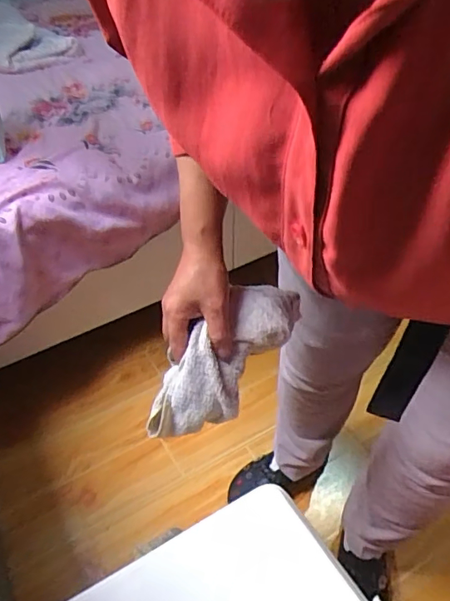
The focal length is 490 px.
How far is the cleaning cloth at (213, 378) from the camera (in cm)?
53.2
